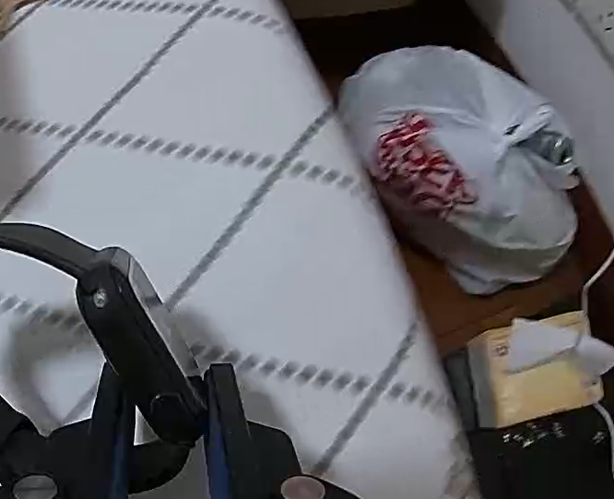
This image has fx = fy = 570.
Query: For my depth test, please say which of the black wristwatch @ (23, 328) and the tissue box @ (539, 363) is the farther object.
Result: tissue box
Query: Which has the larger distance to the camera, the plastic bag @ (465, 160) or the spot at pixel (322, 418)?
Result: plastic bag @ (465, 160)
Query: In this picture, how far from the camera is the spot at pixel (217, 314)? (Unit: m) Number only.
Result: 0.147
